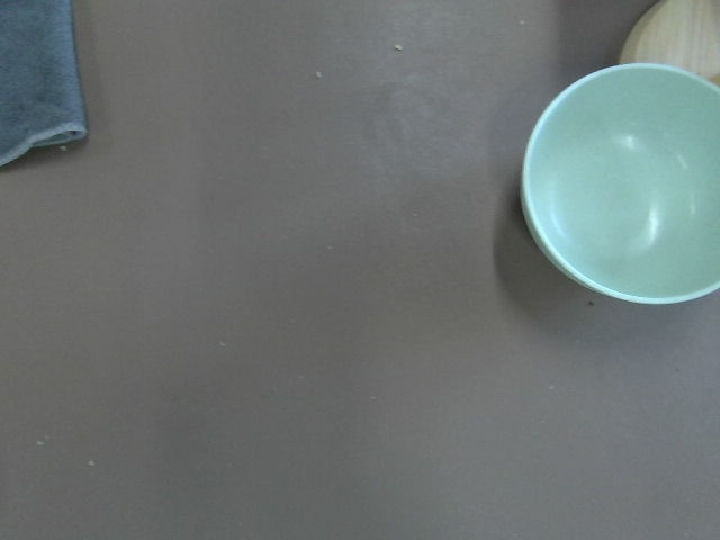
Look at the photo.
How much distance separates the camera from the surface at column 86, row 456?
0.327 meters
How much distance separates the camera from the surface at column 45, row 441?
0.329 meters
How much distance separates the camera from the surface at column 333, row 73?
0.354 meters
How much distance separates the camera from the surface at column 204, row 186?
0.347 meters
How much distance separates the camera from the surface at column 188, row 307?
0.337 meters
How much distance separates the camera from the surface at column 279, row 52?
0.357 meters
